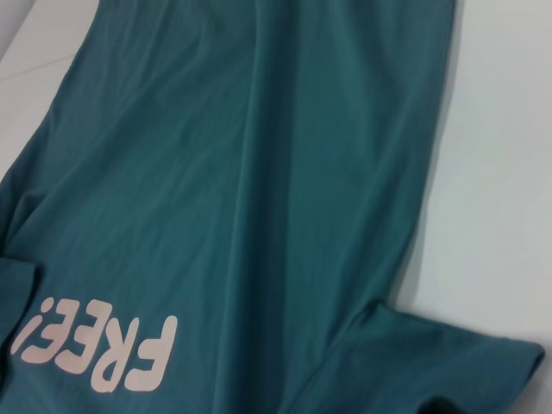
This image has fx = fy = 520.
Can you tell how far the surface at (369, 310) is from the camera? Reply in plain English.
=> In camera coordinates, the surface at (369, 310) has a depth of 10.0 inches.
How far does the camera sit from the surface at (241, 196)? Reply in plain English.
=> The distance between the lens and the surface at (241, 196) is 13.8 inches.
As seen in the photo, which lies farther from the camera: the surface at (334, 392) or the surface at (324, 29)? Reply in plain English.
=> Of the surface at (334, 392) and the surface at (324, 29), the more distant from the viewpoint is the surface at (324, 29).
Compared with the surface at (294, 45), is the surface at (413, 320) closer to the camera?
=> yes
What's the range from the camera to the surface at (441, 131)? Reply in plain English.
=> The surface at (441, 131) has a depth from the camera of 11.2 inches.
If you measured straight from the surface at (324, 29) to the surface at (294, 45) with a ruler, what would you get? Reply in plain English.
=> The actual distance between the surface at (324, 29) and the surface at (294, 45) is close to 1.0 inches.
